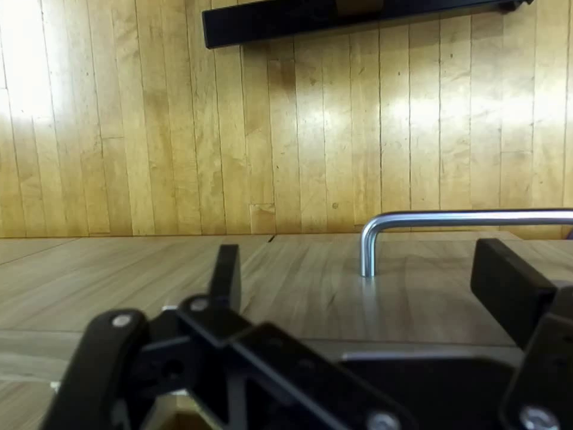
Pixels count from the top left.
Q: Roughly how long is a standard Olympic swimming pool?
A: An Olympic swimming pool is 50 metres long.
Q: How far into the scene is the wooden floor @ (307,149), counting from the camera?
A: about 94.5 centimetres
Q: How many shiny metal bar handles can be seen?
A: There is one shiny metal bar handle.
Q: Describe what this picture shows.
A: A black gripper is held near a wood-look surface with a silver bar handle, with a shiny yellowish wooden floor beyond it.
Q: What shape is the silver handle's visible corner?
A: A smooth, rounded bend
